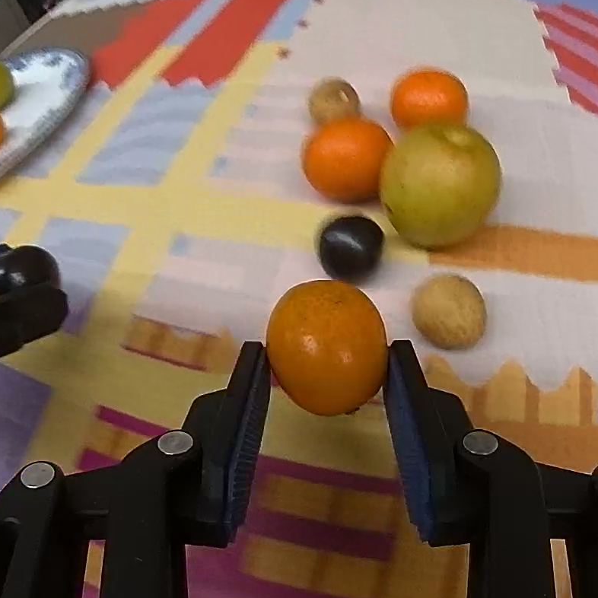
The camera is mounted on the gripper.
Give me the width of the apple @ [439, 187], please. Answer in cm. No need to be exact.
Approx. 5 cm
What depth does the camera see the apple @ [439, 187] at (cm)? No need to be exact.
Approx. 16 cm
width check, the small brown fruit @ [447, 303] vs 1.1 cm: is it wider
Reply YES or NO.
YES
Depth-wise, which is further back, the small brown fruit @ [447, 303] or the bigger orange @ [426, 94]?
The bigger orange
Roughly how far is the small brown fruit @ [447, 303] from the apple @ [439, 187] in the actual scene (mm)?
Approx. 41 mm
